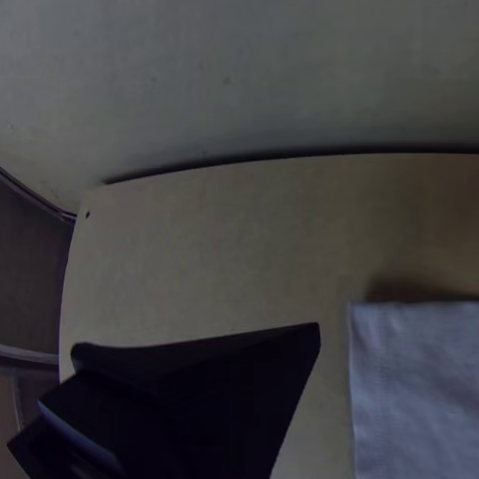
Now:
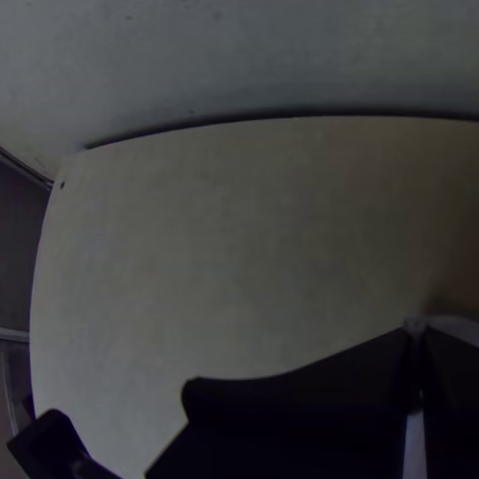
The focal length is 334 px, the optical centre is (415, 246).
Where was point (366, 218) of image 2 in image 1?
[347, 232]
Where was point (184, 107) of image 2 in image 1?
[197, 148]
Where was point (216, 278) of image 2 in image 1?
[237, 283]
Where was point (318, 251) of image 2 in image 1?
[313, 258]
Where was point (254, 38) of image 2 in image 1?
[255, 97]
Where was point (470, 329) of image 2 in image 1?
[427, 309]
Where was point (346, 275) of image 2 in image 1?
[334, 274]
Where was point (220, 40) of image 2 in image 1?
[228, 98]
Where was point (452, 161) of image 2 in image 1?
[409, 187]
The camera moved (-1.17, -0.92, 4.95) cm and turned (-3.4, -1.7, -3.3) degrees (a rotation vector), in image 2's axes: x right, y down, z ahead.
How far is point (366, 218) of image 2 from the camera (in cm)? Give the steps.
In image 1: (347, 232)
Lens distortion: small
With the camera's turn undone = (347, 232) rotated by (3.4, 1.7, 3.3) degrees = (358, 209)
Parallax in y = 209 - 218 = -9 px, too small to triangulate
Depth: about 13.6 cm
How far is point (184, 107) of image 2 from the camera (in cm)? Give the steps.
In image 1: (197, 148)
Lens distortion: too large to triangulate
Depth: about 16.0 cm
